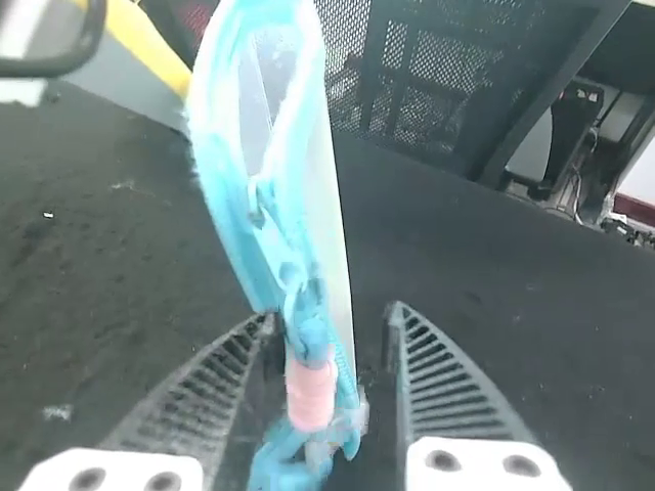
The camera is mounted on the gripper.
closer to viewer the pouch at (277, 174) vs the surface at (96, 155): the pouch at (277, 174)
